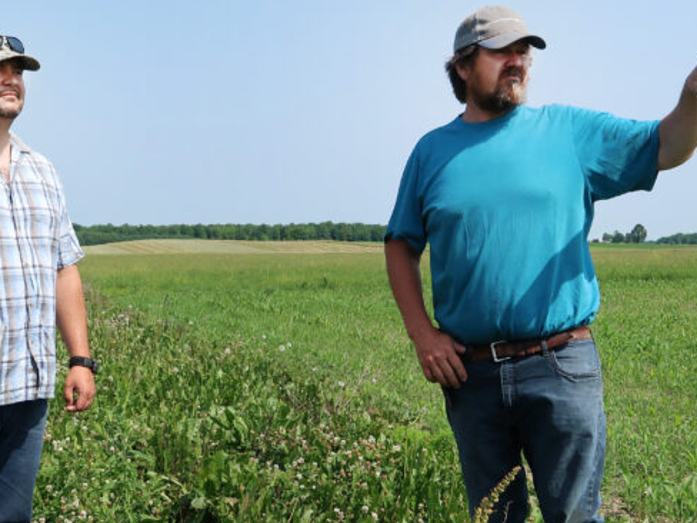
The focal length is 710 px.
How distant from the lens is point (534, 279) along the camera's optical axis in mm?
2574

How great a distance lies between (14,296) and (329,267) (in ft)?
97.8

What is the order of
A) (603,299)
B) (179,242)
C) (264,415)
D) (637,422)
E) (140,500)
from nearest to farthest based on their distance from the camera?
(140,500), (264,415), (637,422), (603,299), (179,242)

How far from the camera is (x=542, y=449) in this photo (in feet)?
8.50

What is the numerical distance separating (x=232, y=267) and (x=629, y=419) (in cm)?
2948

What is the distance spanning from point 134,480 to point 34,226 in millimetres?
2011

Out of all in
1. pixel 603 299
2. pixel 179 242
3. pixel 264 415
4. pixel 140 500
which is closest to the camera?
pixel 140 500

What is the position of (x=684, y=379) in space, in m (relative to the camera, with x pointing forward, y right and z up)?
(8.68, 3.99, -1.41)

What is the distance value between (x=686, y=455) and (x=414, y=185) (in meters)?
3.83

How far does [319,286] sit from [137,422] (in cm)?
2025

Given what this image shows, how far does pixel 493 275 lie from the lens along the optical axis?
2580mm

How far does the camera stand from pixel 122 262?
146 feet

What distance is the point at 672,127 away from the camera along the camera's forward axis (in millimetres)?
2650

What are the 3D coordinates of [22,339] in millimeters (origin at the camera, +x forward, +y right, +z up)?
(2478, -1173, -280)

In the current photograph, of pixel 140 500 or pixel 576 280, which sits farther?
pixel 140 500

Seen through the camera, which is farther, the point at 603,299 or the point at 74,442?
the point at 603,299

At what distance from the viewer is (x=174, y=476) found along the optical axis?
425cm

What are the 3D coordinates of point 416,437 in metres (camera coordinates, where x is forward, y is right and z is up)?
(4.89, 0.46, -1.21)

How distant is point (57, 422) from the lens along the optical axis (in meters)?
5.11

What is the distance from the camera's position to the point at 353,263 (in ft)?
121

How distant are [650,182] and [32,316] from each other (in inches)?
93.2

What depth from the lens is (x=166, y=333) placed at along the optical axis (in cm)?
991

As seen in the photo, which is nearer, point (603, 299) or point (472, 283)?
point (472, 283)
